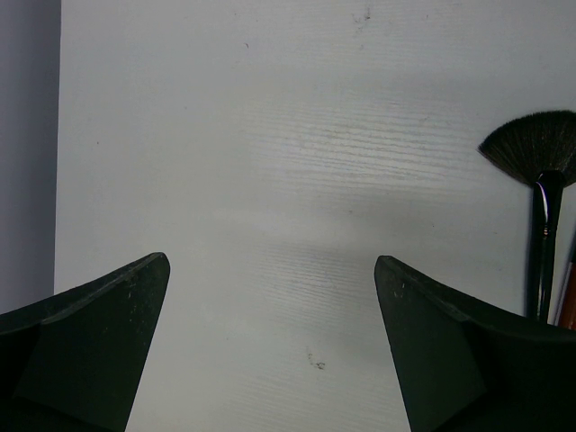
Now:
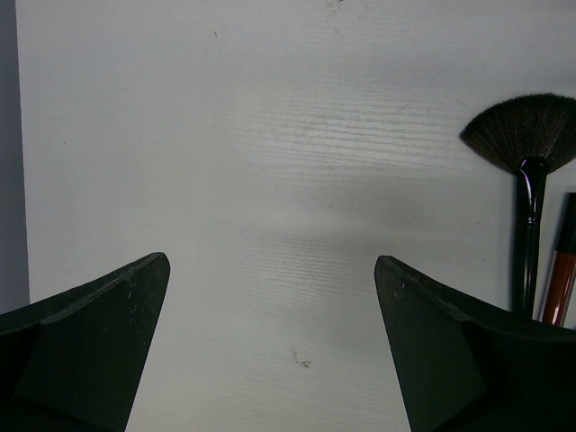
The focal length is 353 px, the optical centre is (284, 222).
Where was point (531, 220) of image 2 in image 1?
[547, 232]
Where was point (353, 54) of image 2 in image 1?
[377, 68]
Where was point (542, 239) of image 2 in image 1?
[557, 251]
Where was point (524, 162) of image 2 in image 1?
[541, 175]
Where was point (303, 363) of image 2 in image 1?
[318, 364]
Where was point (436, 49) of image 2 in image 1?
[458, 65]
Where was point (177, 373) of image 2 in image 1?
[193, 370]
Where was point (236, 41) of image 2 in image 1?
[266, 53]
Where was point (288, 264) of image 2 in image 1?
[307, 266]
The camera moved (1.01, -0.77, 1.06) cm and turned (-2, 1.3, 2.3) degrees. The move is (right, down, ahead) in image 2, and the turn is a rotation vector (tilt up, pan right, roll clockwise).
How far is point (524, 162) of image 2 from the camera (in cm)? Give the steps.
Same point in image 1: (541, 175)
Lens distortion: small
With the camera's turn undone = (541, 175) rotated by (2, -1.3, -2.3) degrees = (528, 153)
Shift in y = 153 - 162 = -9 px, too small to triangulate
Depth ≈ 22.0 cm
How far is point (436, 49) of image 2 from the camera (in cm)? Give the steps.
Same point in image 1: (458, 65)
Lens distortion: small
With the camera's turn undone = (458, 65) rotated by (2, -1.3, -2.3) degrees = (444, 45)
Shift in x = 444 - 436 = 8 px, too small to triangulate
Depth ≈ 22.9 cm
